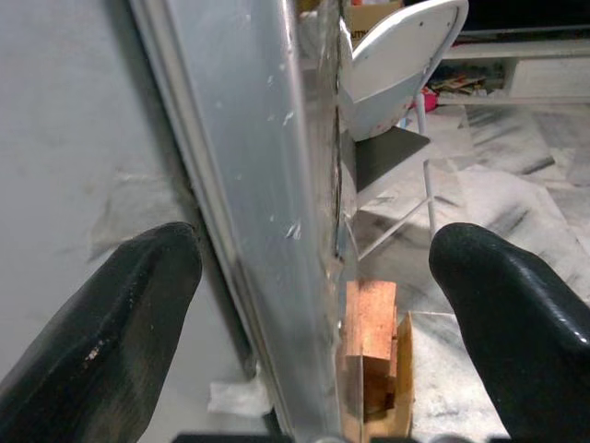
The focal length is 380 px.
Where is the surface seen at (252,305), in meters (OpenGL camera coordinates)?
(-0.017, -0.032, -0.143)

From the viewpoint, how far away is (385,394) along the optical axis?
0.806 meters

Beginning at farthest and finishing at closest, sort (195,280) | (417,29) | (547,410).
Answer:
1. (417,29)
2. (195,280)
3. (547,410)

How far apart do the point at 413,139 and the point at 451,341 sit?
50.7 cm

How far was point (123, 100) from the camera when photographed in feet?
0.312

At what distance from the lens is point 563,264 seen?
3.266ft

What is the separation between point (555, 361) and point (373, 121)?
88.9cm

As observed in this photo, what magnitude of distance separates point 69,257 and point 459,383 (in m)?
0.941

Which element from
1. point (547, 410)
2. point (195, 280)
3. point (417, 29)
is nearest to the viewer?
point (547, 410)

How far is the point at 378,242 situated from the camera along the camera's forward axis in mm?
946

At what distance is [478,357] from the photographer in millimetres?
83

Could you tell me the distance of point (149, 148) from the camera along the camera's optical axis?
10.3cm

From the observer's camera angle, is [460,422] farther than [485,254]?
Yes

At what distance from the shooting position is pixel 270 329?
150 mm

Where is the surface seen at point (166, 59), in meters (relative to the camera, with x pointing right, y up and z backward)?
(-0.032, 0.040, -0.092)

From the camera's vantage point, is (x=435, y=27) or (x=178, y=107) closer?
(x=178, y=107)

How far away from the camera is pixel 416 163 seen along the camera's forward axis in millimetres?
926

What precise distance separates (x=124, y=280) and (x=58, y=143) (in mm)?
51

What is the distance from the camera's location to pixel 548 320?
0.063m

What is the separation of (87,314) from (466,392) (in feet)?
3.156

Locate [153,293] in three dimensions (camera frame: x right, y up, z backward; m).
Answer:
(-0.028, -0.014, -0.072)

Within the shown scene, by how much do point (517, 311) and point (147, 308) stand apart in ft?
0.225
